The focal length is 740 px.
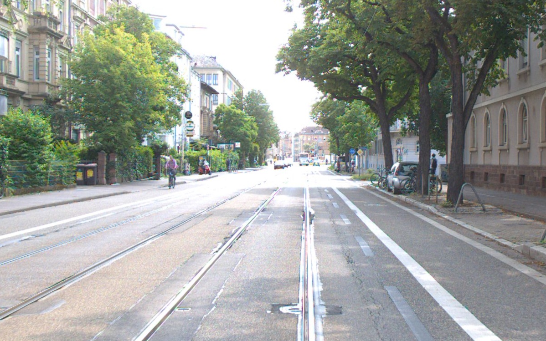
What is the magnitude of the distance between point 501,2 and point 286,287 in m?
14.1

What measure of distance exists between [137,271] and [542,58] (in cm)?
2170

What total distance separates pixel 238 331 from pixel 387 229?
10.1 m

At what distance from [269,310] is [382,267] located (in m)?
3.32

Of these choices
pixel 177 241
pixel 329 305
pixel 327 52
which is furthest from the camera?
pixel 327 52

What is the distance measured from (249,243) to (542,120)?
58.9 ft

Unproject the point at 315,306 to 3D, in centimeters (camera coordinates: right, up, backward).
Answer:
(45, -139, -790)

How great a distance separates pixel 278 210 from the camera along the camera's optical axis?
21.9m

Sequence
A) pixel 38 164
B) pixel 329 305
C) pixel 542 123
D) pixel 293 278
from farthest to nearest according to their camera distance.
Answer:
1. pixel 38 164
2. pixel 542 123
3. pixel 293 278
4. pixel 329 305

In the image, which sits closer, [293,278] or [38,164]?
[293,278]

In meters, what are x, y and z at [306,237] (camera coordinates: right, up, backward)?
(0.68, -1.28, -14.64)

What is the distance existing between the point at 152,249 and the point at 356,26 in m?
18.5

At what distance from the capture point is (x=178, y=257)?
11.7 metres

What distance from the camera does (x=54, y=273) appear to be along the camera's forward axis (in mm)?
10188

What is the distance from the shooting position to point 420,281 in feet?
31.0

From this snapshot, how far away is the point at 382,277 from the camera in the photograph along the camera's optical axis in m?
9.78

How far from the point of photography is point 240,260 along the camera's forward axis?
11357 mm

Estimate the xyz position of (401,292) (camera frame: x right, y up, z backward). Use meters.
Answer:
(1.50, -1.37, -8.55)

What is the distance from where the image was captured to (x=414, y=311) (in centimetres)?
756

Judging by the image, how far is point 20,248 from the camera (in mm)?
12923

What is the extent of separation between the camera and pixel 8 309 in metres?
7.90

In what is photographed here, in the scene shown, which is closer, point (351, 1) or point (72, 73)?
point (351, 1)
